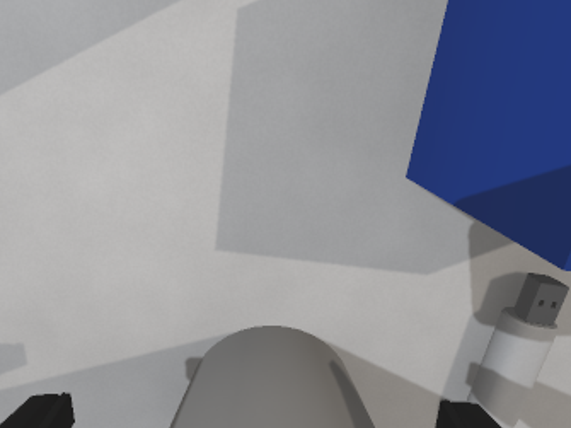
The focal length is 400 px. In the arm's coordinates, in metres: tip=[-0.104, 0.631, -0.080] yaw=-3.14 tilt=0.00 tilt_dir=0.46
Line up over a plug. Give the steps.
Plug: pixel (519, 350)
Where the gripper would land: (257, 374)
Gap right in the picture ≈ 0.072 m
Gap up in the picture ≈ -0.001 m
Picture right, in the arm's axes = (cos(yaw), sin(yaw)) = (cos(-3.14), sin(-3.14)) = (-1.000, -0.002)
Picture up, in the arm's axes = (-sin(yaw), cos(yaw)) = (0.002, -1.000)
Move = gap right × picture right + gap up × picture up = 0.072 × (-1.000, -0.002) + (-0.001) × (0.002, -1.000) = (-0.072, 0.001) m
New position = tip + move = (-0.104, 0.631) + (-0.072, 0.001) = (-0.176, 0.632) m
Length of the move = √((-0.072)² + 0.001²) = 0.072 m
Lined up already (within 0.02 m)? 0.072 ≥ 0.02, so no
